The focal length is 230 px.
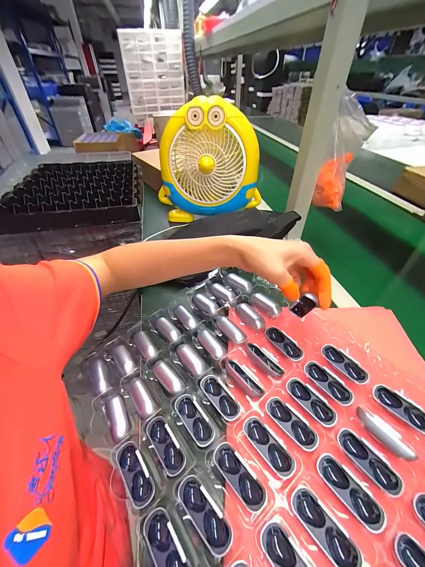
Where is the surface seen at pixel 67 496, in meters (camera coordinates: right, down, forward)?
(-0.119, 0.176, 0.193)

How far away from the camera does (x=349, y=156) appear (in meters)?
0.47

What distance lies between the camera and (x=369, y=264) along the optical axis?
0.83 m

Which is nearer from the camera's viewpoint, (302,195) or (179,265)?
(179,265)

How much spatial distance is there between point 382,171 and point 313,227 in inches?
43.60

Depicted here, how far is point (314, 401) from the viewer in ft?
0.90

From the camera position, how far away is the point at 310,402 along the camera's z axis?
27.4 centimetres

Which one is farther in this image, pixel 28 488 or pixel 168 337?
pixel 168 337

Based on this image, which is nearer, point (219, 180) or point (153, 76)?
point (219, 180)

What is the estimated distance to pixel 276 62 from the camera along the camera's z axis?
1627mm

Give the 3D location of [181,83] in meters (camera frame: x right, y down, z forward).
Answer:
(-0.263, -1.693, 1.984)

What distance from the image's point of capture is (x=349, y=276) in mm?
861

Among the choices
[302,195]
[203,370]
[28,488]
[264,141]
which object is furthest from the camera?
[264,141]

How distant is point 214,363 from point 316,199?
0.41 meters

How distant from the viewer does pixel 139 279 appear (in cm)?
35.8

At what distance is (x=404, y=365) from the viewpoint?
0.29 metres

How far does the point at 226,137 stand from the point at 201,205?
0.537ft

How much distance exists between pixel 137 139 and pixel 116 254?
8.630 ft

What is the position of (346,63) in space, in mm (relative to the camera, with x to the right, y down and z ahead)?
(209, -344, 366)

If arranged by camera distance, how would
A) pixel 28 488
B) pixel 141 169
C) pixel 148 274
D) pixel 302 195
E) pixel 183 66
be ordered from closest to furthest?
1. pixel 28 488
2. pixel 148 274
3. pixel 302 195
4. pixel 141 169
5. pixel 183 66

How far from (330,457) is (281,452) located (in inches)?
1.87

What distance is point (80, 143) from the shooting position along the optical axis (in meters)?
1.78

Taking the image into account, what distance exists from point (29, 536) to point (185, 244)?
29.2cm
